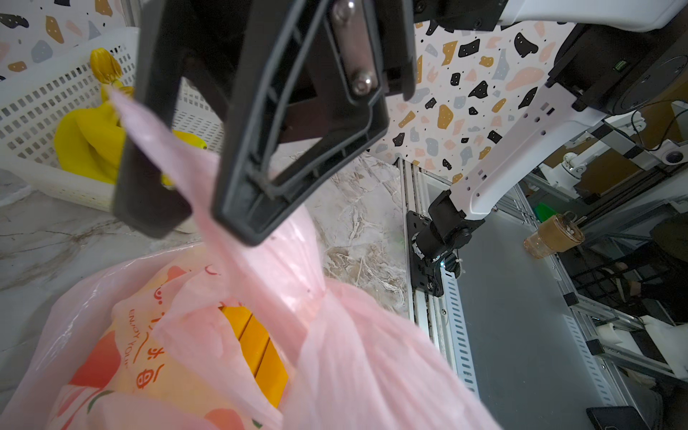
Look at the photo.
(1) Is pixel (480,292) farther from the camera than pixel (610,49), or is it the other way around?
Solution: Pixel (480,292).
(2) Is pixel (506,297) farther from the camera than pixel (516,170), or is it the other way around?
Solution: Pixel (506,297).
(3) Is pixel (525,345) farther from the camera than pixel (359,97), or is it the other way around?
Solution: Pixel (525,345).
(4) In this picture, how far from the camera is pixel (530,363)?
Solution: Approx. 48.9 centimetres.
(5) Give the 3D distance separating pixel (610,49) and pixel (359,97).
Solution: Approx. 33.8 centimetres.
